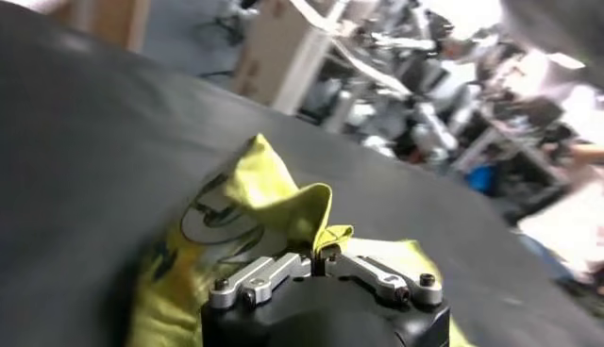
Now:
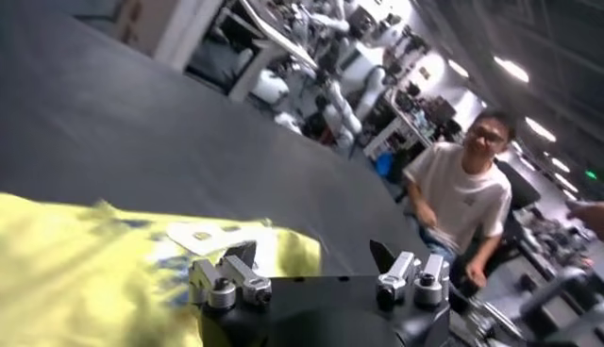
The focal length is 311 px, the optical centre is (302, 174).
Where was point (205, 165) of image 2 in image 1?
[302, 174]
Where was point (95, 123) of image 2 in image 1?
[230, 142]
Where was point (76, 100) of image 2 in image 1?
[216, 125]
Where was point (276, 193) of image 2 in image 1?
[356, 198]
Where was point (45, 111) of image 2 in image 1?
[201, 134]
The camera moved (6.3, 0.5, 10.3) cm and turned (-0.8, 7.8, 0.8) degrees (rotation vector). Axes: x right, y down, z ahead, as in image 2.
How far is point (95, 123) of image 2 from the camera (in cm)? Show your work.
In image 1: (230, 142)
Lens distortion: small
With the camera's turn undone = (230, 142) rotated by (0.8, -7.8, -0.8) degrees = (183, 138)
Shift in x = 183 − 95 = 88 px
Pixels from centre = 183 − 302 = -119 px
Depth = (focal length × move right − pixels from centre × move ahead) ÷ shift = (311 × 6.3 − (-119) × 10.3) ÷ 88 = (1959.3 − (-1225.7)) ÷ 88 = 3185 ÷ 88 = 36.2 cm
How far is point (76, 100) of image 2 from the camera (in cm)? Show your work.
In image 1: (216, 125)
Lens distortion: small
With the camera's turn undone = (216, 125) rotated by (0.8, -7.8, -0.8) degrees = (167, 120)
Shift in x = 167 − 76 = 91 px
Pixels from centre = 167 − 302 = -135 px
Depth = (focal length × move right − pixels from centre × move ahead) ÷ shift = (311 × 6.3 − (-135) × 10.3) ÷ 91 = (1959.3 − (-1390.5)) ÷ 91 = 3349.8 ÷ 91 = 36.8 cm
